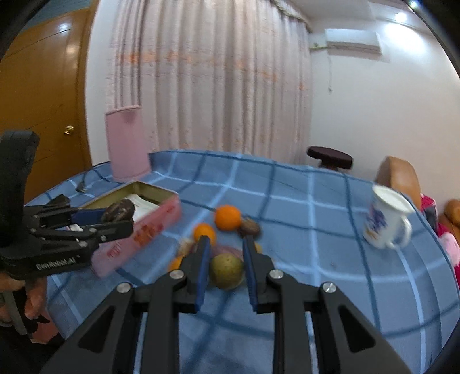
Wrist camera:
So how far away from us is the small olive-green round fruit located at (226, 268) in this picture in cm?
10.6 cm
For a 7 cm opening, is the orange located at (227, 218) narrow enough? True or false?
True
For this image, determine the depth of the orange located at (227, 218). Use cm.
28.5 cm
